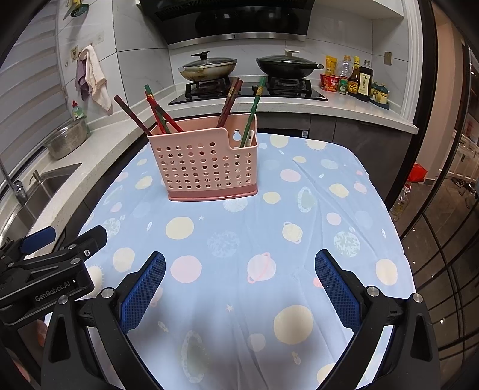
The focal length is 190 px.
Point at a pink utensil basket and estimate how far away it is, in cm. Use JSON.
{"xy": [200, 164], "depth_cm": 30.7}
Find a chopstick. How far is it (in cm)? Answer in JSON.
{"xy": [117, 98], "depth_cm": 19.8}
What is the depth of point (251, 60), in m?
0.96
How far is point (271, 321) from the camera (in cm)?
19.8
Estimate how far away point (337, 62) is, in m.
0.85
